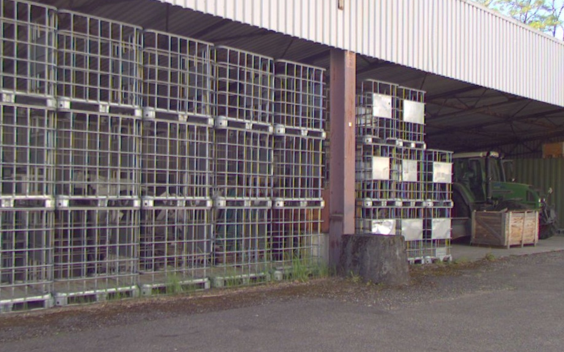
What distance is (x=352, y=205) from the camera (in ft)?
36.1

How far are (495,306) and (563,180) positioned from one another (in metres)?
17.7

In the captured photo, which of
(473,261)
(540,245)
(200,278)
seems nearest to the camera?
(200,278)

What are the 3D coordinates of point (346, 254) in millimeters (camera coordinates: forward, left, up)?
(10435, -1070, -1296)

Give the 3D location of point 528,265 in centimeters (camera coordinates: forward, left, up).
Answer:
(1312, -505, -180)

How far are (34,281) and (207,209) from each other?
257cm

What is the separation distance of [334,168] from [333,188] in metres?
0.36

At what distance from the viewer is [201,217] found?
1034cm

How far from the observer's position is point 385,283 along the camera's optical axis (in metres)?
9.83

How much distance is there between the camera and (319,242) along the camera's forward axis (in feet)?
35.3

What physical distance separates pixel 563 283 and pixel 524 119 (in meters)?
21.9

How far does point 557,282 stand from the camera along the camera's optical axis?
1074cm

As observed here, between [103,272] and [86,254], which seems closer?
[86,254]

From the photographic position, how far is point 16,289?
7207 millimetres

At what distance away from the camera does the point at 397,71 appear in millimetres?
20017

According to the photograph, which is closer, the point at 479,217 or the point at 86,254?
the point at 86,254

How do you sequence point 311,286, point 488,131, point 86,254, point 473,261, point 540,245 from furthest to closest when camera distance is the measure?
point 488,131, point 540,245, point 473,261, point 311,286, point 86,254

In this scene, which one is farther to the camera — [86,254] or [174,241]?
[174,241]

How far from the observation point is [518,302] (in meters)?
8.48

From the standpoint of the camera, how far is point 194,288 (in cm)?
836

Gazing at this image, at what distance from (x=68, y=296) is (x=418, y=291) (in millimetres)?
5040

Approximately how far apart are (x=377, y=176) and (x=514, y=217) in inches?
293

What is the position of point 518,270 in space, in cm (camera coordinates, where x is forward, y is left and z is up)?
(1227, -453, -177)
